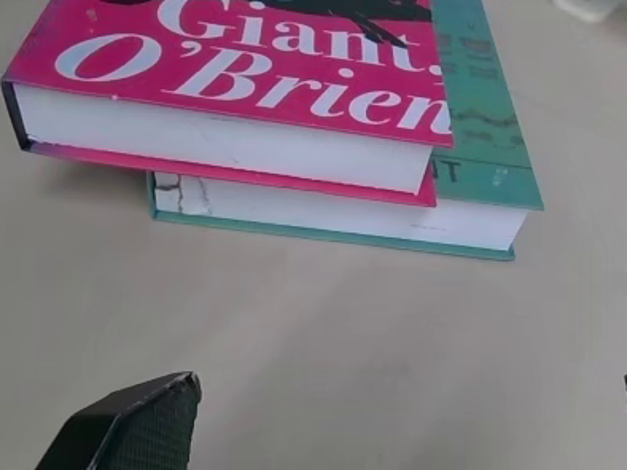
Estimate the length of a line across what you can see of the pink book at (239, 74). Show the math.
Actual span: about 16.5 cm
Edges: (7, 74), (441, 74)
Span in pixels = 441 - 7 = 434 px
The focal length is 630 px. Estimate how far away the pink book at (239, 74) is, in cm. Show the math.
Distance from the camera = focal length * actual span / span in pixels = 630 * 16.5 / 434 = 24.0 cm
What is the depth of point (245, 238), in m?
0.268
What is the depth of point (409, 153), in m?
0.238
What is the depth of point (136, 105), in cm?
21.8
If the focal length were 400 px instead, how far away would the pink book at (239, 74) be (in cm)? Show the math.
Distance from the camera = focal length * actual span / span in pixels = 400 * 16.5 / 434 = 15.2 cm
